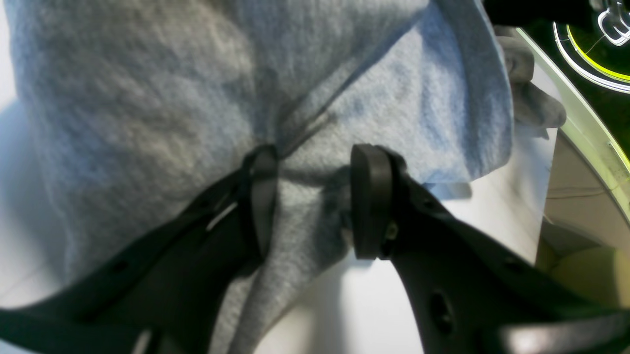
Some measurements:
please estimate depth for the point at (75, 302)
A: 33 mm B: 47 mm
B
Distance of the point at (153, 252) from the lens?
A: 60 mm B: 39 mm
A
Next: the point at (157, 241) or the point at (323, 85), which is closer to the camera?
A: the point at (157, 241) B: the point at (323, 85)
A
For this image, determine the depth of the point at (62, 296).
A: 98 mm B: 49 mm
B
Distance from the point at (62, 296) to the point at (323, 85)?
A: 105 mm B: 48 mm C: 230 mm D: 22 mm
A
